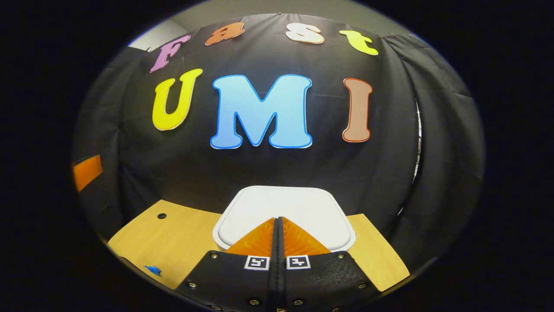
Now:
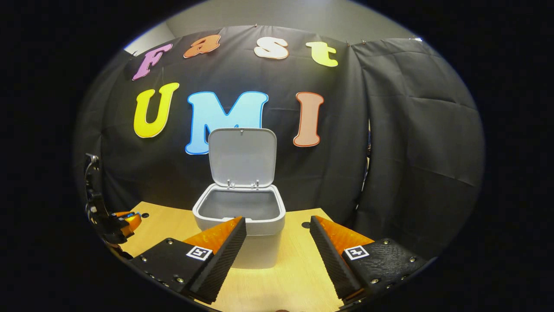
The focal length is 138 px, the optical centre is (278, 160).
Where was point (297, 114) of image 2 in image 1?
[346, 103]
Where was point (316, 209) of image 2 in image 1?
[359, 214]
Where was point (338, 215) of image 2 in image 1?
[381, 221]
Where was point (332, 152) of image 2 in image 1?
[382, 150]
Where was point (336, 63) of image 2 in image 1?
[376, 52]
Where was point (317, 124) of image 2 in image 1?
[367, 116]
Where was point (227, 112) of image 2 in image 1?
[262, 98]
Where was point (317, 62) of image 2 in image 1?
[357, 49]
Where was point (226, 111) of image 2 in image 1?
[261, 97]
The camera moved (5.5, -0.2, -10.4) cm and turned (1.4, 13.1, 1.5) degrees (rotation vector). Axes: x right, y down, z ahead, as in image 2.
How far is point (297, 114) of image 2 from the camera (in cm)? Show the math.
In image 1: (346, 103)
Lens distortion: too large to triangulate
Estimated depth ≈ 58.5 cm
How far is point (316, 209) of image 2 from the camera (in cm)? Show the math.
In image 1: (359, 214)
Lens distortion: too large to triangulate
Estimated depth ≈ 74.6 cm
